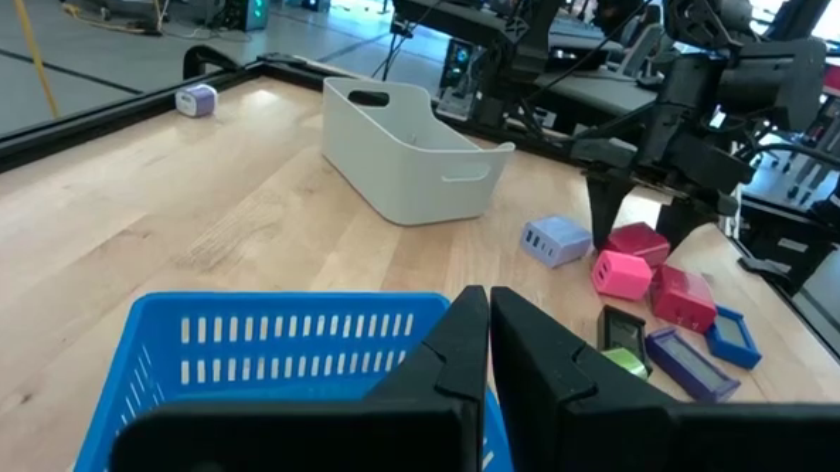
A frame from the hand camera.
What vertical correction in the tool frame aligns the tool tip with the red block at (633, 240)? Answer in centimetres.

Down: 11.9 cm

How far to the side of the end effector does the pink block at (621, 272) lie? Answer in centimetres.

Right: 14.6 cm

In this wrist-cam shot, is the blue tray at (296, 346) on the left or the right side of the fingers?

Left

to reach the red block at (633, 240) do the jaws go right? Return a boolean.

True

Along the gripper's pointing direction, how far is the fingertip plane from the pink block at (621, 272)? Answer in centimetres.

Around 27.2 cm

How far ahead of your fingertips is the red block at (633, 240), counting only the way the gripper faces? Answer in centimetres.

Around 32.9 cm

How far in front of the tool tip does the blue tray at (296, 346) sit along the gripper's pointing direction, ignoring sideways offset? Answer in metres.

Around 0.112 m

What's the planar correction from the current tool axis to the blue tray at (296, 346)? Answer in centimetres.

Left: 9.0 cm, down: 9.2 cm

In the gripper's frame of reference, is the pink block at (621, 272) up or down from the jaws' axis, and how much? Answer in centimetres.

Down: 12.7 cm

